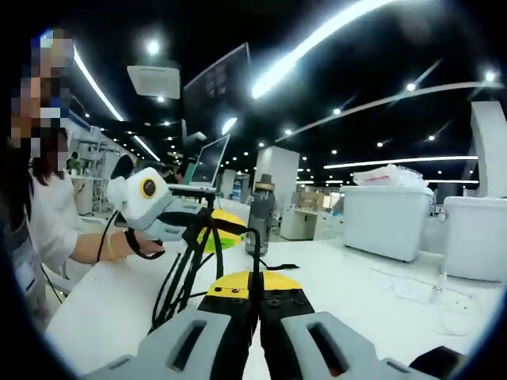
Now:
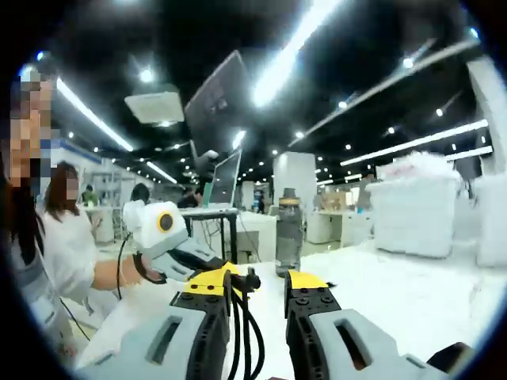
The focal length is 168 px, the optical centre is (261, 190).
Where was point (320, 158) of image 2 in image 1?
[304, 158]
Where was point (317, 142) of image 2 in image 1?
[304, 142]
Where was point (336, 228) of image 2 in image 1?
[310, 227]
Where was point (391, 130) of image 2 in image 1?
[380, 145]
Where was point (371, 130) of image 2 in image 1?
[359, 141]
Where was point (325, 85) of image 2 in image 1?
[323, 90]
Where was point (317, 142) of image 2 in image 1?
[304, 143]
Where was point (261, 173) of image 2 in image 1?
[244, 164]
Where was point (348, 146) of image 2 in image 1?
[334, 152]
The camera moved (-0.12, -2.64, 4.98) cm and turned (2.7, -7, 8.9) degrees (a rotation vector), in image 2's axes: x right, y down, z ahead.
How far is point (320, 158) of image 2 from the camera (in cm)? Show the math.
In image 1: (304, 158)
Lens distortion: small
With the camera's turn undone = (304, 158) rotated by (-2.7, 7, -8.9) degrees = (321, 157)
Disparity in x = 321 − 320 = 1 px, too small to triangulate
Estimated depth ≈ 568.7 cm
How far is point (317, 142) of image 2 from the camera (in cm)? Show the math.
In image 1: (304, 142)
Lens distortion: small
With the camera's turn undone = (304, 142) rotated by (-2.7, 7, -8.9) degrees = (318, 141)
Disparity in x = 318 − 317 = 1 px, too small to triangulate
Estimated depth ≈ 479.0 cm
